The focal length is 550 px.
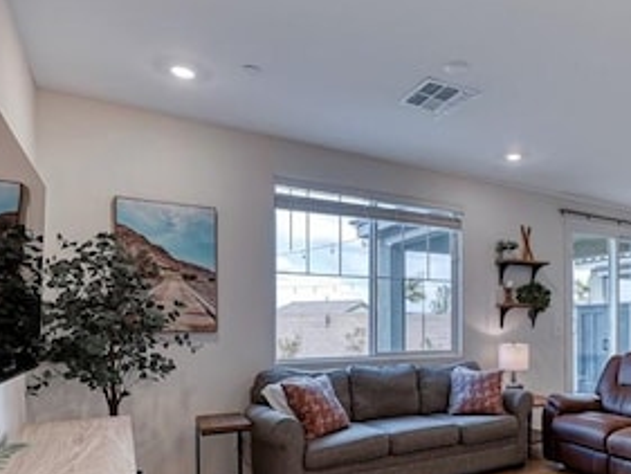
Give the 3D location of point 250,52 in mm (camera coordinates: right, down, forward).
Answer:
(-273, -930, 3252)

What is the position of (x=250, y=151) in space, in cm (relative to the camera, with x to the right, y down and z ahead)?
(-40, -60, 450)

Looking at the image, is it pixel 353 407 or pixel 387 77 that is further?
pixel 353 407

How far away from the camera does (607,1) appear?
2.33 meters

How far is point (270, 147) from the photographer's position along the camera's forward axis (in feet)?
14.9

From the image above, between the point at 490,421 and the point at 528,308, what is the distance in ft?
5.64

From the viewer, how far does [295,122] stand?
4.20m

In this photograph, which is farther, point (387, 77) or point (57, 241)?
point (57, 241)

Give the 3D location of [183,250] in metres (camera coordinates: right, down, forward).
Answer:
(-0.83, 0.13, 4.18)

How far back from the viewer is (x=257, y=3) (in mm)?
2781

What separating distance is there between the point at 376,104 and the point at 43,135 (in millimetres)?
2020

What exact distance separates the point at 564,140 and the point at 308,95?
1942 millimetres

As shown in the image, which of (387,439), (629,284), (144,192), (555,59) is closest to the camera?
(555,59)

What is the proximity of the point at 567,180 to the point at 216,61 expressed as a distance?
11.2ft

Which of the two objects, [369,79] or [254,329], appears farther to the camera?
[254,329]

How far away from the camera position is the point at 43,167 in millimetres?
3998

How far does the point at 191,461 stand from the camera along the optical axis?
396 centimetres

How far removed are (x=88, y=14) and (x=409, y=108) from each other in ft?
5.67

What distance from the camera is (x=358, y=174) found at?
476 centimetres

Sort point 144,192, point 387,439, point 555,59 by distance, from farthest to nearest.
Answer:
1. point 144,192
2. point 387,439
3. point 555,59

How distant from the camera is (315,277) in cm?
456

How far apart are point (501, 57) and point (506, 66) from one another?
0.11 metres

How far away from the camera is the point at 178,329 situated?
406cm
